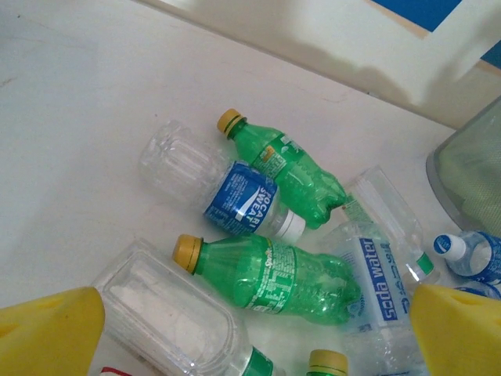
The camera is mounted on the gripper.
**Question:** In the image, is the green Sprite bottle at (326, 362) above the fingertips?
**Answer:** no

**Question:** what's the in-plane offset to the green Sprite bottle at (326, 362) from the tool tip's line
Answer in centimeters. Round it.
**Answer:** 6 cm to the right, 15 cm down

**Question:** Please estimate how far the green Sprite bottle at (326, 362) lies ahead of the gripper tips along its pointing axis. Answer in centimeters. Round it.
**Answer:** 8 cm

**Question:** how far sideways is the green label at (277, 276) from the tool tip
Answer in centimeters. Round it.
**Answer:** 2 cm to the right

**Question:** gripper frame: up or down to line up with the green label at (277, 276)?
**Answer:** down

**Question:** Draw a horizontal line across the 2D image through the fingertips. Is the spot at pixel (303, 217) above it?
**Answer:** yes

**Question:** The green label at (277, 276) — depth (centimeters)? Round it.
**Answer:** 24 cm

